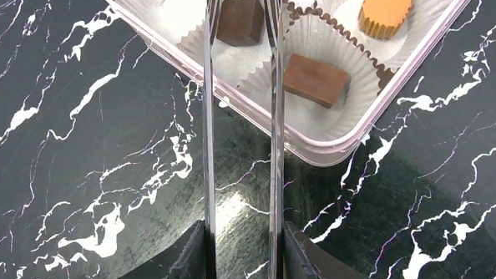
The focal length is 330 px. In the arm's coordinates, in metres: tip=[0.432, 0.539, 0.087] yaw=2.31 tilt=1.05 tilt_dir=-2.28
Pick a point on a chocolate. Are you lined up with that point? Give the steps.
Chocolate: at (240, 22)
Where the gripper would land if lowered straight down: (265, 232)
Error right in the picture: about -0.008 m
Error up in the picture: about 0.128 m
Picture right, in the arm's axes = (cos(yaw), sin(yaw)) = (cos(2.31), sin(2.31)) = (-0.674, 0.739)
Picture up, in the arm's axes = (-sin(yaw), cos(yaw)) = (-0.739, -0.674)
Move = error right * picture right + error up * picture up = -0.008 * (-0.674, 0.739) + 0.128 * (-0.739, -0.674) = (-0.089, -0.092) m
New position = tip + move = (0.432, 0.539) + (-0.089, -0.092) = (0.343, 0.447) m
Length of the move = sqrt((-0.089)^2 + (-0.092)^2) = 0.128 m
Lined up (within 0.02 m)? 0.128 >= 0.02, so no
